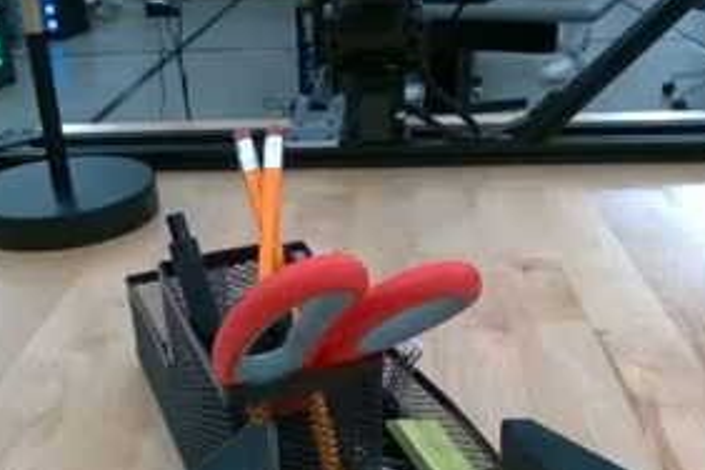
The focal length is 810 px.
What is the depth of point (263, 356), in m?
0.22
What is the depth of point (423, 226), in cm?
59.8
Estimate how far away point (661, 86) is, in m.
3.39
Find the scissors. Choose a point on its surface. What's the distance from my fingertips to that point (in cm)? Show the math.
Where the fingertips would meet: at (384, 447), depth ≈ 11.0 cm
Scissors: at (356, 321), depth ≈ 21.3 cm
Ahead = object depth - fingertip depth = 21.3 - 11.0 = 10.3 cm
Right of the fingertips ≈ 0.2 cm
Down from the fingertips ≈ -1.5 cm
Distance = √(ahead² + right² + down²) = √(10.3² + 0.2² + (-1.5)²) = 10.4 cm
